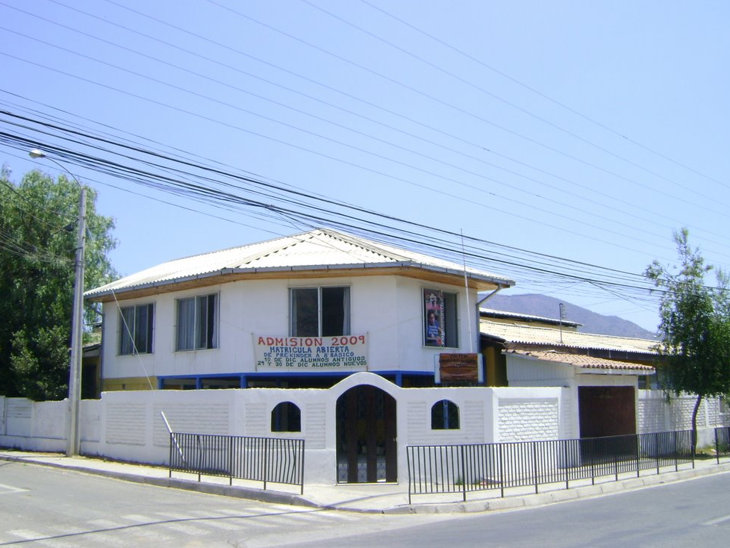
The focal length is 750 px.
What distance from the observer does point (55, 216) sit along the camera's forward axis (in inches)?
1180

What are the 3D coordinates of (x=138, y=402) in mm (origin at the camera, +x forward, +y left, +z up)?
(20583, 6201, -3525)

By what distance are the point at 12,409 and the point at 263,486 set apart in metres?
14.5

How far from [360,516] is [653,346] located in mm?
15512

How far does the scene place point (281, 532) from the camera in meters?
11.3

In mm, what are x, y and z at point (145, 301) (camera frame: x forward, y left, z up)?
(24950, 7266, -905)

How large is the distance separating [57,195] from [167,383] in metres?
10.7

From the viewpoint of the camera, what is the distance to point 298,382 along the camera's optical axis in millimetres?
23568

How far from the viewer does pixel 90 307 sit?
116 feet

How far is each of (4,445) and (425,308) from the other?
1587 centimetres

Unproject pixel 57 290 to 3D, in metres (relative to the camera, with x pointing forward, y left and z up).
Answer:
(28.87, 11.82, -0.62)

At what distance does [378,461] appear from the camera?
17.0 metres

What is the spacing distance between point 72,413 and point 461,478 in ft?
40.0

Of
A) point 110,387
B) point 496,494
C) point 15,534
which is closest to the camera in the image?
point 15,534

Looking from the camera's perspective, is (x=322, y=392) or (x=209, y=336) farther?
(x=209, y=336)

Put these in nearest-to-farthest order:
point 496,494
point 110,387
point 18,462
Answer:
point 496,494 < point 18,462 < point 110,387

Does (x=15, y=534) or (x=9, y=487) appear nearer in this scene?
(x=15, y=534)

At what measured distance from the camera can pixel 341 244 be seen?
22878 mm

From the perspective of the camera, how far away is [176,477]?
17.2 metres

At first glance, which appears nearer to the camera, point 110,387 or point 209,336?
point 209,336

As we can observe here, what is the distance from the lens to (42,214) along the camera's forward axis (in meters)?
29.8

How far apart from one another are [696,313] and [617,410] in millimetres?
4092

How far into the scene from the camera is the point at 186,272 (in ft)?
79.3
